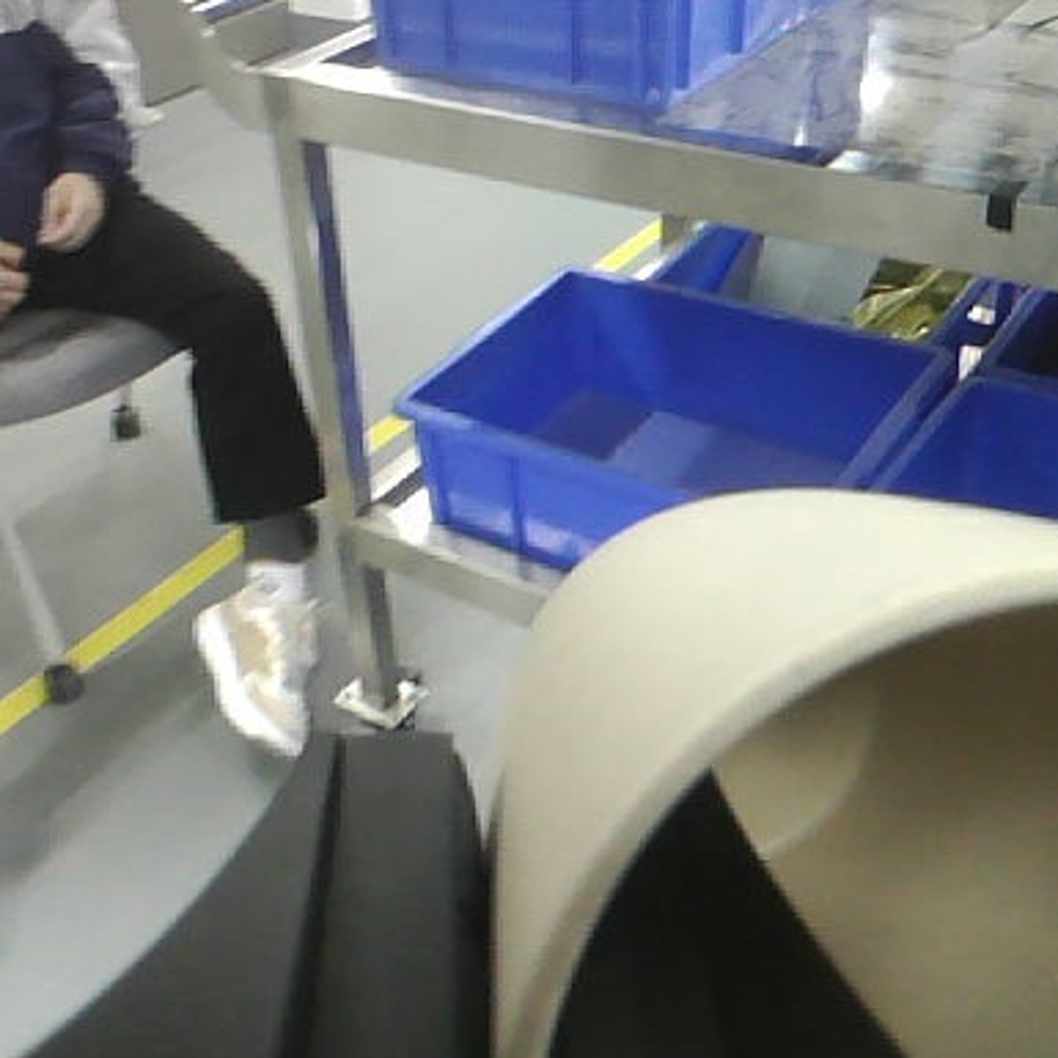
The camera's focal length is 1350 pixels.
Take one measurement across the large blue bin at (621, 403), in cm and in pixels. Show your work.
True size ≈ 47.7 cm
Endpoints: (424, 459), (869, 335)
Size in the image = sqrt((869 - 424)^2 + (459 - 335)^2) = 462 px
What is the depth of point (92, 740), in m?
1.800
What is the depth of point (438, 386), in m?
1.402
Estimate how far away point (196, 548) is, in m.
2.149
